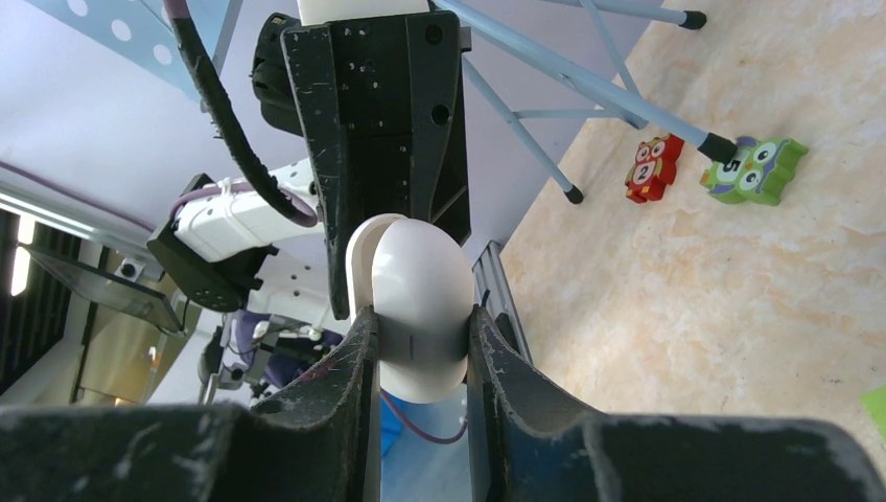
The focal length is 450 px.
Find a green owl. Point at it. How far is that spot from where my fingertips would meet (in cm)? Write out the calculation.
Where the fingertips would meet: pixel (431, 316), depth ≈ 14.9 cm
Green owl: pixel (751, 178), depth ≈ 35.1 cm
Forward = object depth - fingertip depth = 35.1 - 14.9 = 20.2 cm
Right of the fingertips ≈ 24.6 cm
Down from the fingertips ≈ -8.0 cm
Straight-line distance = √(forward² + right² + down²) = √(20.2² + 24.6² + (-8.0)²) = 32.8 cm
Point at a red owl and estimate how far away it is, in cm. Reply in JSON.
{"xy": [653, 172], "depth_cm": 46.5}
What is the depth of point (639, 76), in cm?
60.3
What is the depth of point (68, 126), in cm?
72.5
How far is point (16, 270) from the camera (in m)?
3.140
